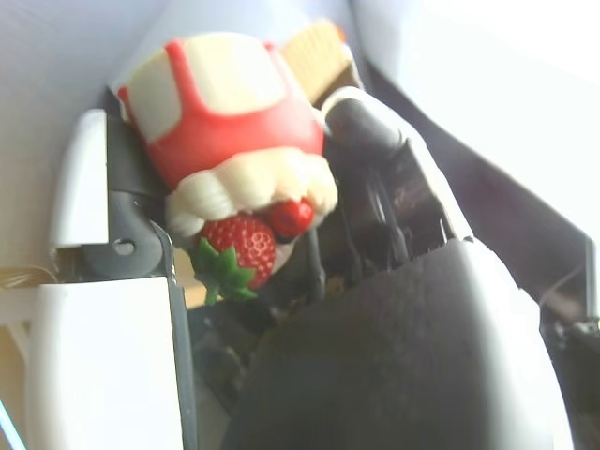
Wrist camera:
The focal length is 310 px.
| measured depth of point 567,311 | 44 cm |
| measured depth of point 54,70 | 23 cm |
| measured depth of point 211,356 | 250 cm |
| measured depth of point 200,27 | 24 cm |
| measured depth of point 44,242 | 34 cm |
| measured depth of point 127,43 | 26 cm |
